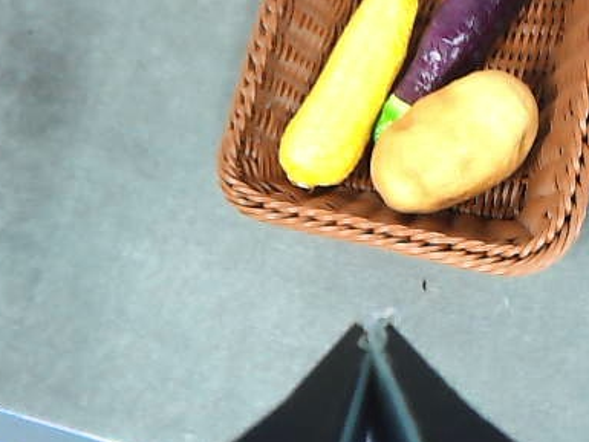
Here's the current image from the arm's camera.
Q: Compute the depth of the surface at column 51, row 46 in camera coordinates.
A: Approximately 51.4 cm.
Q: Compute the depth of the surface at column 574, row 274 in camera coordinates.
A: Approximately 36.3 cm.
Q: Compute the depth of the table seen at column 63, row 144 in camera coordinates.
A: Approximately 49.3 cm.
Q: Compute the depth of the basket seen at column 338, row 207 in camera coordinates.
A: Approximately 36.4 cm.
